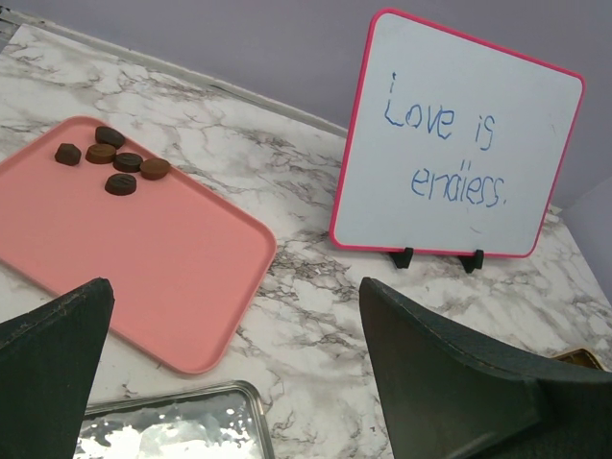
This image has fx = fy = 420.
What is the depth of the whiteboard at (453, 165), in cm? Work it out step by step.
Physical size ≈ 29.6 cm
Edge pixels: (435, 252), (480, 41)
Size in the image = √((480 − 435)² + (252 − 41)²) = 216 px
Distance = focal length × physical size / size in the image = 420 × 29.6 / 216 = 57.6 cm
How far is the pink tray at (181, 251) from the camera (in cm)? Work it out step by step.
Physical size ≈ 30.9 cm
Edge pixels: (3, 161), (244, 313)
Size in the image = √((244 − 3)² + (313 − 161)²) = 285 px
Distance = focal length × physical size / size in the image = 420 × 30.9 / 285 = 45.5 cm
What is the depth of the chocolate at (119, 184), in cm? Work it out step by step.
Physical size ≈ 3.4 cm
Edge pixels: (105, 184), (135, 184)
Size in the image = 135 − 105 = 30 px
Distance = focal length × physical size / size in the image = 420 × 3.4 / 30 = 47.6 cm
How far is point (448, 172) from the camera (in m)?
0.590
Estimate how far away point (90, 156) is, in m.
0.493
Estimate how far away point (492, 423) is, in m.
0.068
